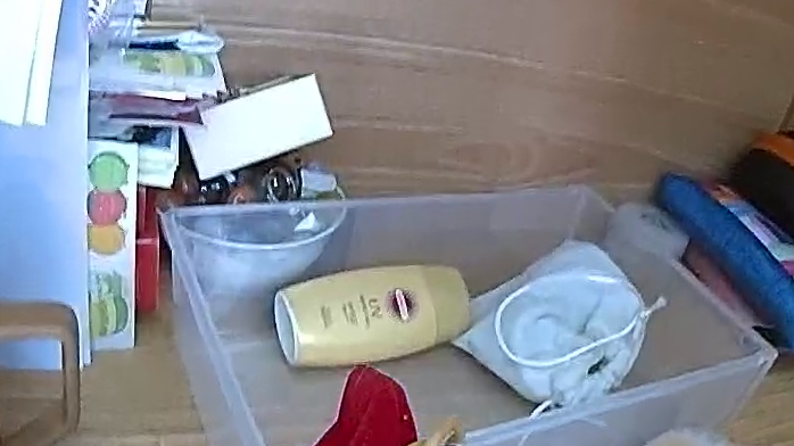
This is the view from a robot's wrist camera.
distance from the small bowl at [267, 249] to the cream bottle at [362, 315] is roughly 0.057 m
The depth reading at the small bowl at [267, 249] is 0.340 m.
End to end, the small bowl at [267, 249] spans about 0.070 m.
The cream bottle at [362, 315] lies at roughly 0.346 m from the camera.
